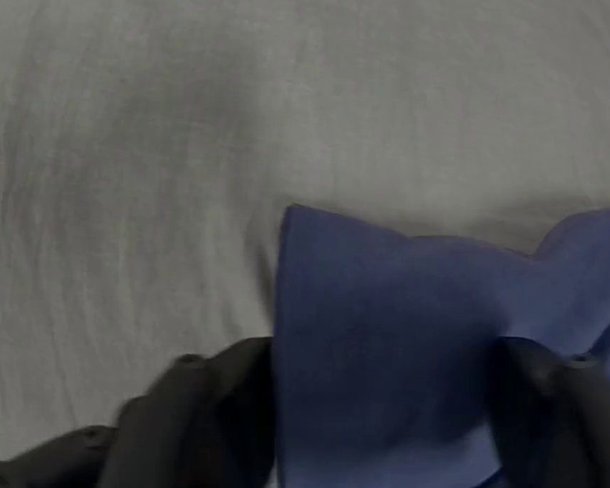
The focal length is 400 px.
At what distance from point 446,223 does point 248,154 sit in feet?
0.250

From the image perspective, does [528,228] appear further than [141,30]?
Yes

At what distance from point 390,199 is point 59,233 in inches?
4.39

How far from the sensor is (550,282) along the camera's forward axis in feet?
0.447

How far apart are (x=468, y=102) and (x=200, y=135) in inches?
4.51

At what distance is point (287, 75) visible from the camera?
140mm

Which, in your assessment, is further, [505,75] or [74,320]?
[505,75]

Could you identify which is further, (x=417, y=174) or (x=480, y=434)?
(x=417, y=174)

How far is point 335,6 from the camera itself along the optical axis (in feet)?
0.498

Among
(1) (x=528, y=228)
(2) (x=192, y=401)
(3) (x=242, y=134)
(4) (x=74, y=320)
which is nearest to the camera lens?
(2) (x=192, y=401)

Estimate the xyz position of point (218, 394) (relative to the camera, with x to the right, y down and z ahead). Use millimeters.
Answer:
(-21, 35, 90)

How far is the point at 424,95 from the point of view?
0.504 ft

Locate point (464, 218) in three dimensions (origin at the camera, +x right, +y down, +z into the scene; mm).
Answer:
(61, -9, 146)

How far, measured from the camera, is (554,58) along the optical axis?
7.24 inches

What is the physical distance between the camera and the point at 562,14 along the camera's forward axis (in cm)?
19.8

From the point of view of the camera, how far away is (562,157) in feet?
0.551

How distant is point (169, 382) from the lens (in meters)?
0.087

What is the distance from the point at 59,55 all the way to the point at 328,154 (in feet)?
0.348

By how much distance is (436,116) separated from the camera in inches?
6.02

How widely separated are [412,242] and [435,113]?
58 mm

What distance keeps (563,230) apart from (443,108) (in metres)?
0.076

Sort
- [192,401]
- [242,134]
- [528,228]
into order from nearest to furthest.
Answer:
[192,401], [242,134], [528,228]

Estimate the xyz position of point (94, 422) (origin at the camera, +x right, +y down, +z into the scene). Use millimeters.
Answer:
(-64, 55, 106)
